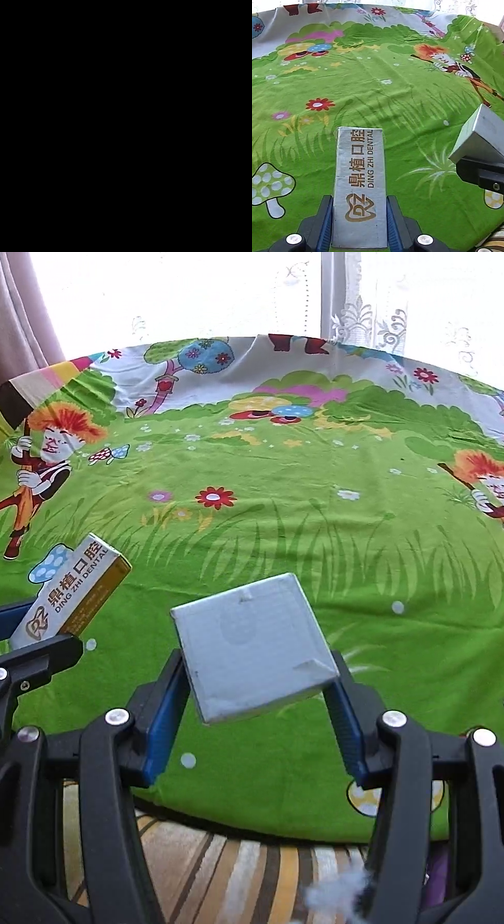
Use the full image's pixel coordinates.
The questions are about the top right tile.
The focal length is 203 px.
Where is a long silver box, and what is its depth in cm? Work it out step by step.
Location: (360, 183)
Opposite edges: (334, 187), (386, 190)
Size in pixels = sqrt((386 - 334)**2 + (190 - 187)**2) = 52 px
Real size ~ 3.0 cm
Depth = focal length * real size / size in pixels = 203 * 3.0 / 52 = 11.7 cm
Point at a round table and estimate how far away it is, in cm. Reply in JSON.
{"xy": [329, 78], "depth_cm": 33.4}
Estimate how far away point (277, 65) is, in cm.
35.8
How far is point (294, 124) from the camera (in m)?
0.263
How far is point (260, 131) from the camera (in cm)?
25.1
